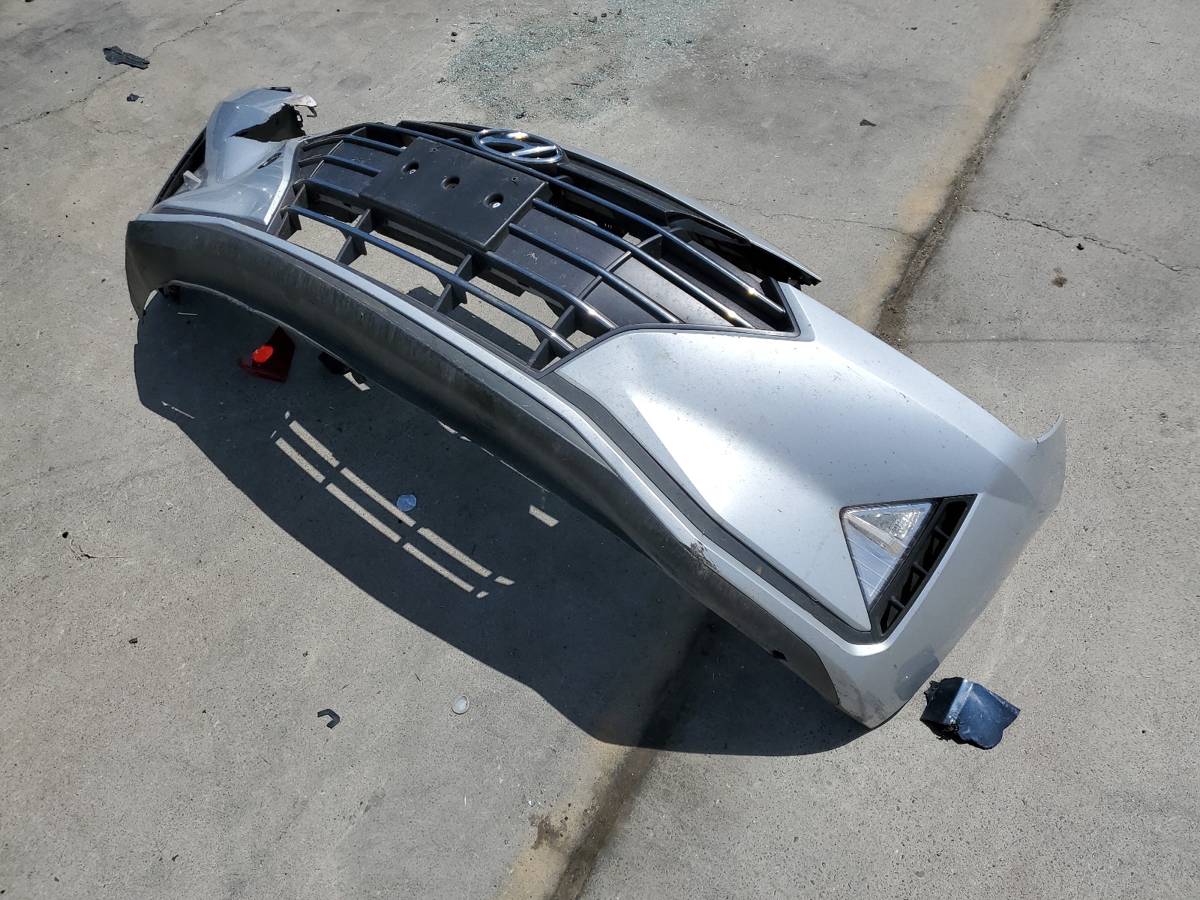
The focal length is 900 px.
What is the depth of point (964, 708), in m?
1.21
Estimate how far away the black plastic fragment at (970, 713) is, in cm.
122.7
